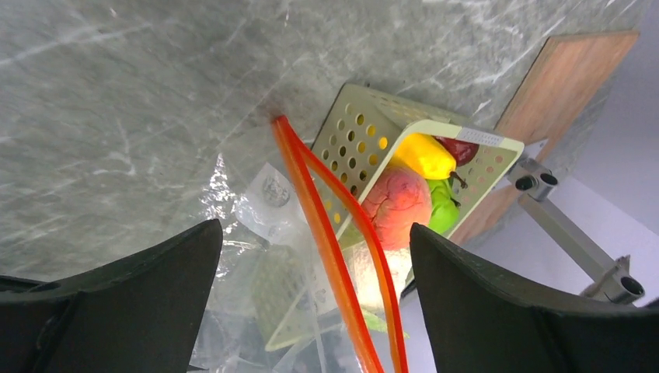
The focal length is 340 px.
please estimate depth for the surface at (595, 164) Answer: About 790 millimeters.
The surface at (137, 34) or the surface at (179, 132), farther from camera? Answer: The surface at (179, 132).
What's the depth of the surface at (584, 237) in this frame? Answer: About 498 millimeters.
